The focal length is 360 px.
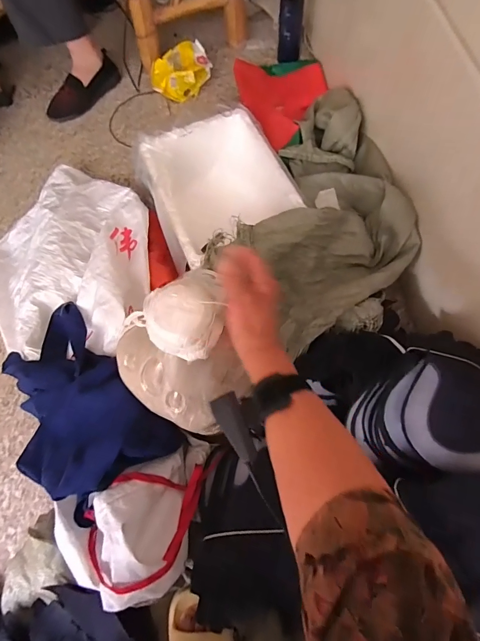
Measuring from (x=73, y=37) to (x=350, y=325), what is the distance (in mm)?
971

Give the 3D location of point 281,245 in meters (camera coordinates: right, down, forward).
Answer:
(0.078, -0.139, 0.671)

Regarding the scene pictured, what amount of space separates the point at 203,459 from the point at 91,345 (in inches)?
11.81

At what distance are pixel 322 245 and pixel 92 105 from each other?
32.65 inches

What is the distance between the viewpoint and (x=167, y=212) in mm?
706

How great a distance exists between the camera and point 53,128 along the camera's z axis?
3.311 ft

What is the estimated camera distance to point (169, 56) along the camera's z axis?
3.316 ft

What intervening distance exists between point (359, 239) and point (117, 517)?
63.0 cm

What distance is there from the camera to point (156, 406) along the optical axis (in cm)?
44.6

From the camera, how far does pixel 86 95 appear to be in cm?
103.2

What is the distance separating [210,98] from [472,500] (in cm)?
111.4

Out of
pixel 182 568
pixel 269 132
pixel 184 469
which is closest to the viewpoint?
pixel 182 568

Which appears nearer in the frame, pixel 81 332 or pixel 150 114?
pixel 81 332

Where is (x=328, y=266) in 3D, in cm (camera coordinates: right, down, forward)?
(18.1, -11.1, 73.6)

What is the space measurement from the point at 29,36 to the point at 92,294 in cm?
67.5

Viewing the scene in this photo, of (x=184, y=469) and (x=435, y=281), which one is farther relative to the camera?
(x=435, y=281)

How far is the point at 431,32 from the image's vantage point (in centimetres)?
60.8

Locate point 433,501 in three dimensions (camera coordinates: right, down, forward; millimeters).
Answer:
(226, 212, 423)

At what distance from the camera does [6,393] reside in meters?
0.76

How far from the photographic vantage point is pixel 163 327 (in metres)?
0.36

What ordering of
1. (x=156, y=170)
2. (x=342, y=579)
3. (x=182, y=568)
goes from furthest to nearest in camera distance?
(x=156, y=170) → (x=182, y=568) → (x=342, y=579)

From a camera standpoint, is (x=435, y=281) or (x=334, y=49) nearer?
(x=435, y=281)

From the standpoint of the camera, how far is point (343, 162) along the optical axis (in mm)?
829
